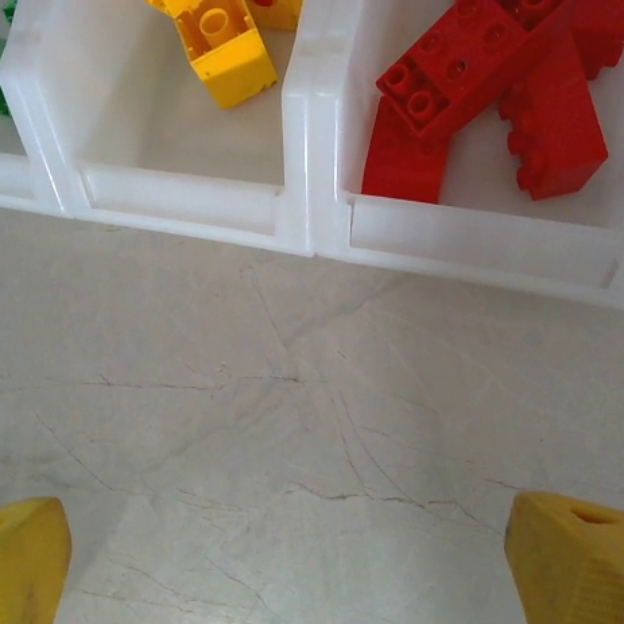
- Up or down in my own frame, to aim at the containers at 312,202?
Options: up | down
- up
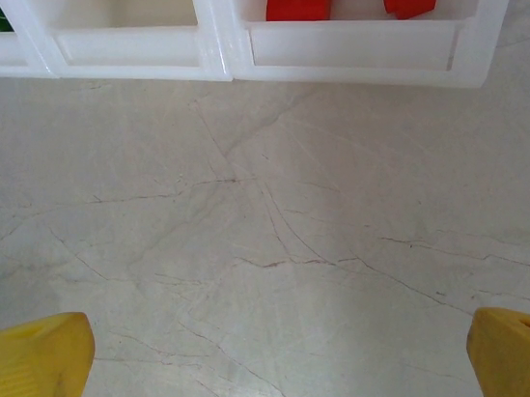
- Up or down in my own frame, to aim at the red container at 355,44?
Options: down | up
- up
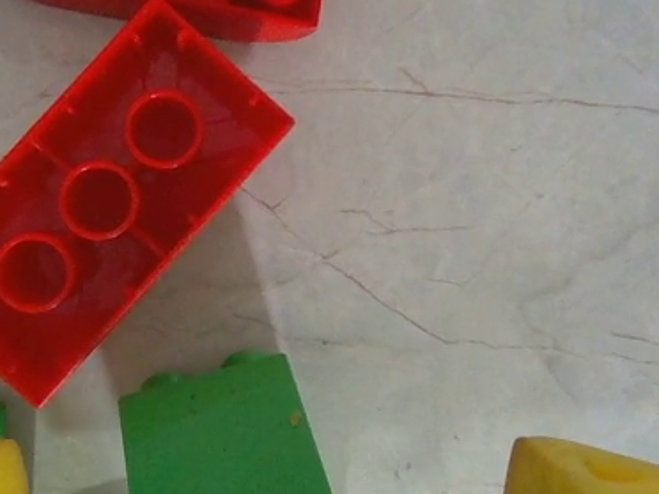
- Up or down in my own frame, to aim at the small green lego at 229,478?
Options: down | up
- down
